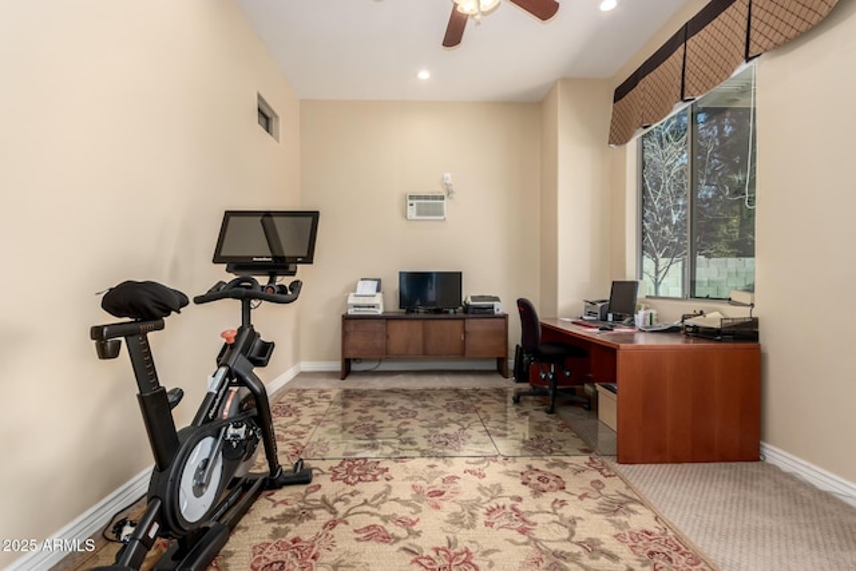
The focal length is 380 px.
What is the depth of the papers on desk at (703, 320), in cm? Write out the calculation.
Edges: (684, 320), (721, 323)
Physical span ~ 25.2 cm
Span in pixels = sqrt((721 - 684)**2 + (323 - 320)**2) = 37 px
Distance from the camera = focal length * physical span / span in pixels = 380 * 25.2 / 37 = 258.8 cm
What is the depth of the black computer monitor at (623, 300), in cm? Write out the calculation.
Edges: (622, 280), (622, 320)
Physical span ~ 36.0 cm
Span in pixels = 320 - 280 = 40 px
Distance from the camera = focal length * physical span / span in pixels = 380 * 36.0 / 40 = 342.0 cm
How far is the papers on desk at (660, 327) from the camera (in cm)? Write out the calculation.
Edges: (638, 329), (681, 327)
Physical span ~ 32.3 cm
Span in pixels = sqrt((681 - 638)**2 + (329 - 327)**2) = 43 px
Distance from the camera = focal length * physical span / span in pixels = 380 * 32.3 / 43 = 285.4 cm
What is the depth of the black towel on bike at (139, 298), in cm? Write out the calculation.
Edges: (101, 300), (188, 300)
Physical span ~ 29.1 cm
Span in pixels = 188 - 101 = 87 px
Distance from the camera = focal length * physical span / span in pixels = 380 * 29.1 / 87 = 127.1 cm
